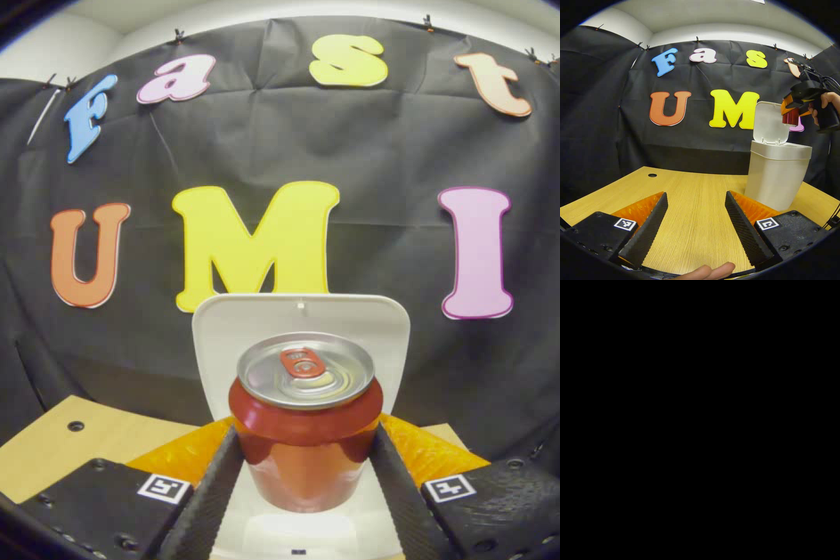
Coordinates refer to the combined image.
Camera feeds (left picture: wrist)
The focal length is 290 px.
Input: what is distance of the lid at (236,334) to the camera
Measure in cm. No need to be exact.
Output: 23
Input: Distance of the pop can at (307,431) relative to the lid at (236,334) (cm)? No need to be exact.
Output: 15
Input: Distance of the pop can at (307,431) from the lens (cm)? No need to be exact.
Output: 9
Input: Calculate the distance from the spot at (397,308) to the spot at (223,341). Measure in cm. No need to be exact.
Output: 15
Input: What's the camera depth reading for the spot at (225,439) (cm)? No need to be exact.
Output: 11
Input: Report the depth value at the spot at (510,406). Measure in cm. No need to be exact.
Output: 47
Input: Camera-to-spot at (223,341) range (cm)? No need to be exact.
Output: 24
